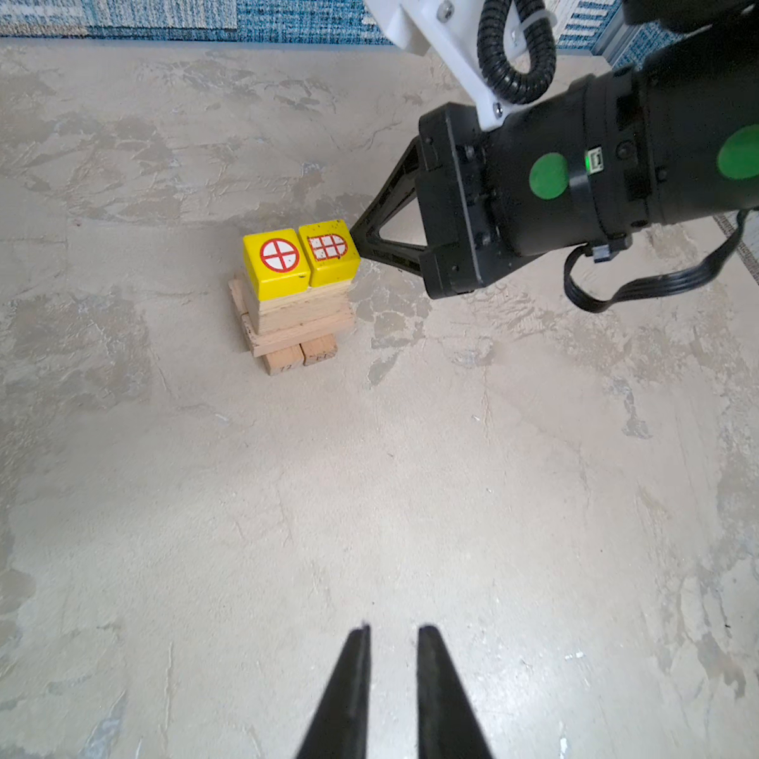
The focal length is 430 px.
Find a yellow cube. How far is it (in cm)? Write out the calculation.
Location: (334, 259)
Opposite edges: (307, 257), (354, 246)
Size in pixels = sqrt((354 - 307)**2 + (257 - 246)**2) = 48 px
True size ~ 2.8 cm
Distance from the camera = focal length * true size / size in pixels = 430 * 2.8 / 48 = 25.1 cm
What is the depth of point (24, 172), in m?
0.302
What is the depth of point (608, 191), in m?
0.153
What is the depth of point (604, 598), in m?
0.321
